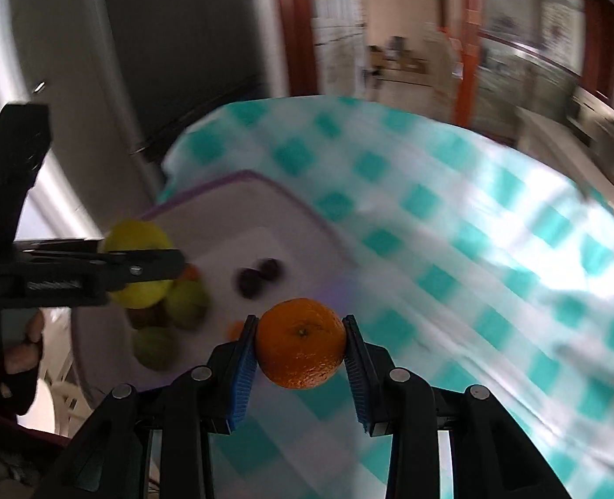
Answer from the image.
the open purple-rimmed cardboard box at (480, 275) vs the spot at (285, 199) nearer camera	Not in the image
the spot at (390, 78) camera depth (inches)	152.1
point-to-point distance the yellow fruit at (135, 238)–the spot at (526, 264) (inches)	20.3
